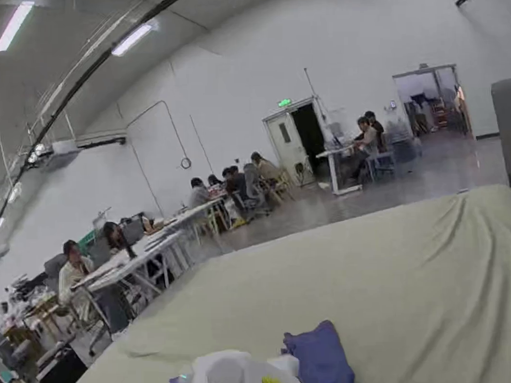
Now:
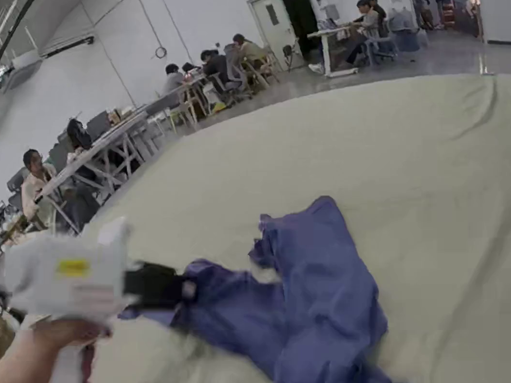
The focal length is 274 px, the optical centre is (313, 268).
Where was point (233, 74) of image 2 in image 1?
[251, 192]
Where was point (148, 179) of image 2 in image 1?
[186, 295]
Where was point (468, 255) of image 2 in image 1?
[412, 352]
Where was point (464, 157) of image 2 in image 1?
[422, 282]
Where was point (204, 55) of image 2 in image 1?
[225, 172]
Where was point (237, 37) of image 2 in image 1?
[254, 156]
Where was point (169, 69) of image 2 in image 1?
[194, 182]
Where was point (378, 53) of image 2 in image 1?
[379, 168]
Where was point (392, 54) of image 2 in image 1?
[391, 167]
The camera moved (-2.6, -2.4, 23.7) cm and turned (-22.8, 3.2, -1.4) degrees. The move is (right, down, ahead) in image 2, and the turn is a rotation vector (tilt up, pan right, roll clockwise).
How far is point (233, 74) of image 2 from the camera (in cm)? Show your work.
Same point in image 1: (251, 192)
Lens distortion: too large to triangulate
Depth by eye ≈ 362.1 cm
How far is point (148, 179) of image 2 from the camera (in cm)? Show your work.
Same point in image 1: (186, 295)
Lens distortion: too large to triangulate
Depth by eye ≈ 94.4 cm
